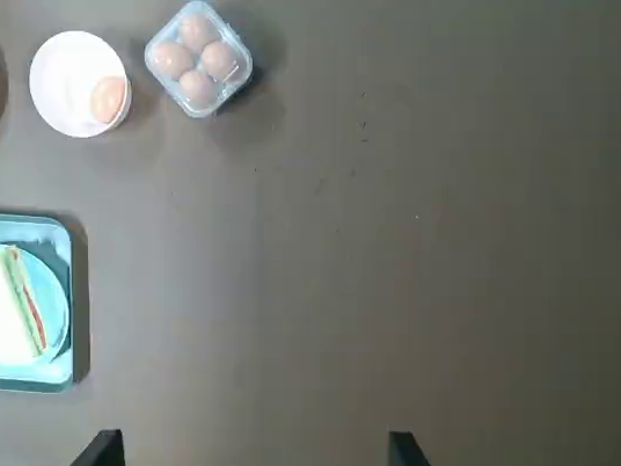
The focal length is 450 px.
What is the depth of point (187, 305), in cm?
61.4
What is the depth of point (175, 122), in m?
0.570
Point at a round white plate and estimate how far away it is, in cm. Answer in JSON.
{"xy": [72, 60], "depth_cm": 54.2}
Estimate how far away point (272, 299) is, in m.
0.607
